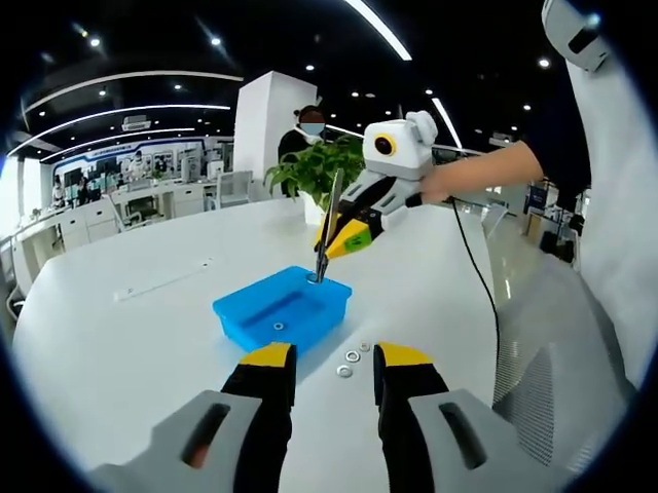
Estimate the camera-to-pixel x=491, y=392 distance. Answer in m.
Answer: 0.170
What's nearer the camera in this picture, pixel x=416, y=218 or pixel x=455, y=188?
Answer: pixel x=455, y=188
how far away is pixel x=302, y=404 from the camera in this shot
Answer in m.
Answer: 0.182
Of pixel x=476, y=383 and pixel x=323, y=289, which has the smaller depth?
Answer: pixel x=476, y=383
